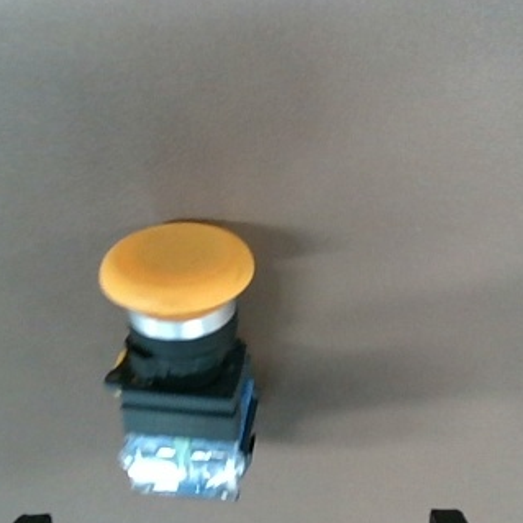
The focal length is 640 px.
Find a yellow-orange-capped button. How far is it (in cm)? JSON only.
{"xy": [179, 269], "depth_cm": 16.0}
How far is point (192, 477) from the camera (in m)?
0.187
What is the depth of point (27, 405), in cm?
21.7
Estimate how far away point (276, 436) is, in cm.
21.5
